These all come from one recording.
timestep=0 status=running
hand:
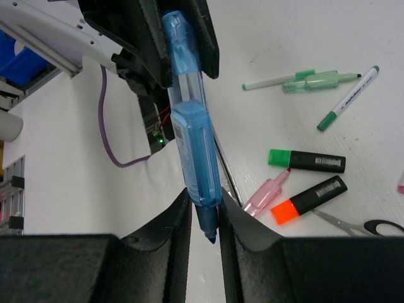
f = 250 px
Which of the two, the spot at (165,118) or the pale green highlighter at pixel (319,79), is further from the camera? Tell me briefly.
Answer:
the spot at (165,118)
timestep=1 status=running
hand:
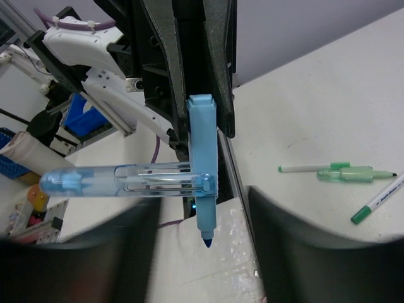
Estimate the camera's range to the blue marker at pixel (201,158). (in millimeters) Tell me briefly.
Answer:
It's roughly 113 mm from the lens.
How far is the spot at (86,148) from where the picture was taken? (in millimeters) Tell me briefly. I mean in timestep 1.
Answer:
Approximately 867 mm.
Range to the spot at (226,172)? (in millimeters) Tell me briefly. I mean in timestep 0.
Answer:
The depth is 413 mm.
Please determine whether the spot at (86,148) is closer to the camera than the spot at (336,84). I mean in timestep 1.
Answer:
No
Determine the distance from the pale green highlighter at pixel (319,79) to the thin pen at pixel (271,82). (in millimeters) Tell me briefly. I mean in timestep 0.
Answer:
Around 76 mm.
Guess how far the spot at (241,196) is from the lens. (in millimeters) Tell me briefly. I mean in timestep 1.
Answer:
It's 489 mm away.
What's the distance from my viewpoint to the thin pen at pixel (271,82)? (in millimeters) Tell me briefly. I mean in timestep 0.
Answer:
It's roughly 427 mm from the lens.
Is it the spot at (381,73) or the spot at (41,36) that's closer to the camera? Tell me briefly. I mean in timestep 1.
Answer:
Pretty sure it's the spot at (41,36).
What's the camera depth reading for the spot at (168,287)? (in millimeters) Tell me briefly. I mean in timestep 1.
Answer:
Maybe 442 mm.
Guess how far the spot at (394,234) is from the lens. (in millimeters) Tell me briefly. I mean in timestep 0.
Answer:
296 mm or so.
